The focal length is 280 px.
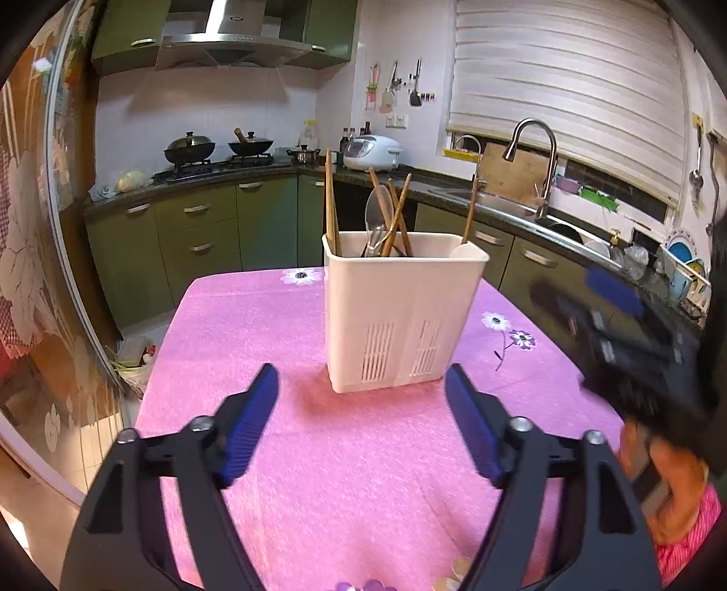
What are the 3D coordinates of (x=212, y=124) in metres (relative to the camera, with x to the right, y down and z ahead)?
(-1.018, -1.190, 1.447)

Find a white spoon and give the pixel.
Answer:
[464,249]

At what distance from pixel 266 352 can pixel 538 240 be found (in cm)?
81.1

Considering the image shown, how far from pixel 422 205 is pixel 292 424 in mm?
955

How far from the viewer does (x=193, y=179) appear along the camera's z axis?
116.8 centimetres

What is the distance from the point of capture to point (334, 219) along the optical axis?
0.243 metres

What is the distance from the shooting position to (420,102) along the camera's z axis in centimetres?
138.7

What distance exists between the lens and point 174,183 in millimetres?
1105

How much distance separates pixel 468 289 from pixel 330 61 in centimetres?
218.0

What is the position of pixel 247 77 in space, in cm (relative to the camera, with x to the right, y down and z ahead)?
(-81.2, -158.4, 142.1)

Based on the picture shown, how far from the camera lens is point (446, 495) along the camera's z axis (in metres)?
0.192

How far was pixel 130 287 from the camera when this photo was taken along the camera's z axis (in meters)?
1.132

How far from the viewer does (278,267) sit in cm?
180.3

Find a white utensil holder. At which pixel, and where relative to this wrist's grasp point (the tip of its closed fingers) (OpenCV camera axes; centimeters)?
[400, 313], offset (3.4, -2.2, 10.9)

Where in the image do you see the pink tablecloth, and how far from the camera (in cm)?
(363, 477), 20.9 cm

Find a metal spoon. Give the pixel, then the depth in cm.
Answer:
(376, 218), 24.0 cm

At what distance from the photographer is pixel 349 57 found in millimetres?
1470

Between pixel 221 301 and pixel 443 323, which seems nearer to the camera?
pixel 443 323

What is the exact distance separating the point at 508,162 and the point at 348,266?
4.544ft

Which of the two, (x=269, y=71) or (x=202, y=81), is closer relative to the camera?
(x=202, y=81)

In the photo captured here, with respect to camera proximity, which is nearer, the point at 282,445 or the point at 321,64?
the point at 282,445

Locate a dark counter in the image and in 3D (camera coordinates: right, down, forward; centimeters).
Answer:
(506,218), at (48.2, -26.3, 80.9)
